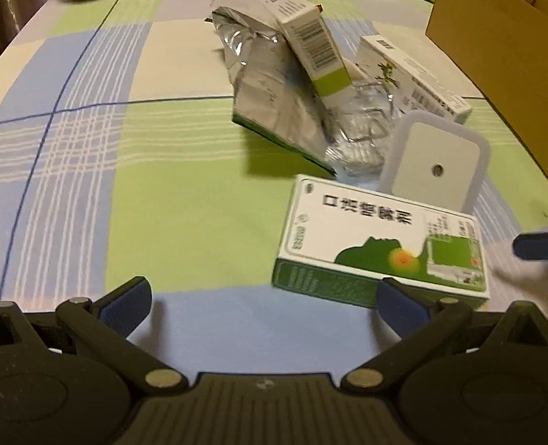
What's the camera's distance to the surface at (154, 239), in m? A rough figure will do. 0.19 metres
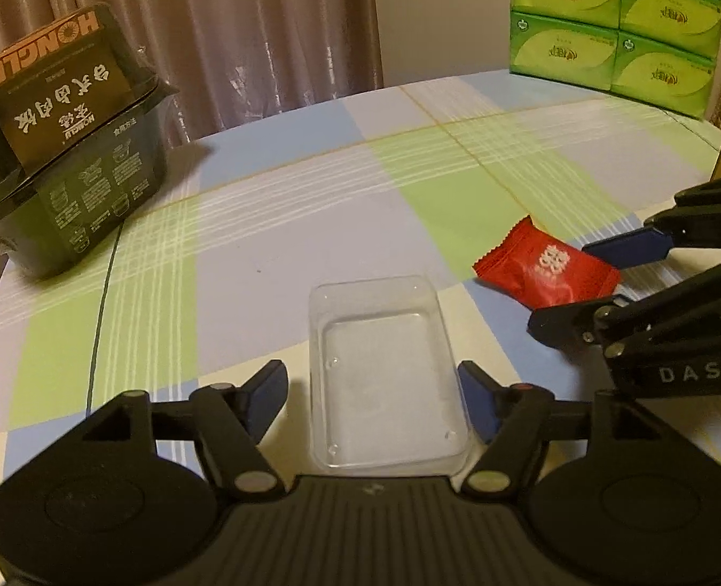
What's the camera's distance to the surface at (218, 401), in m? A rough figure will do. 0.09 metres
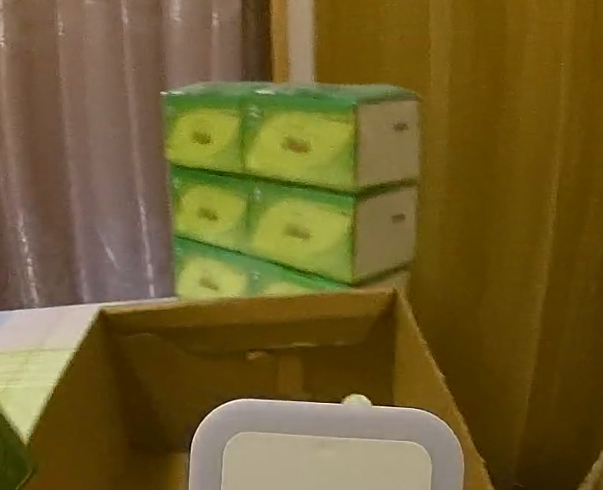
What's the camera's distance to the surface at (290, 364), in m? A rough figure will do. 0.45 metres
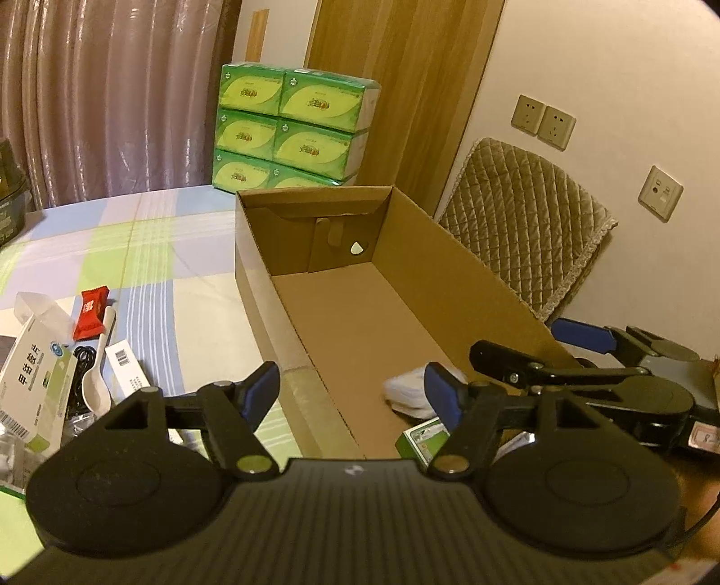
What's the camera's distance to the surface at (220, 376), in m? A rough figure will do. 0.31 metres
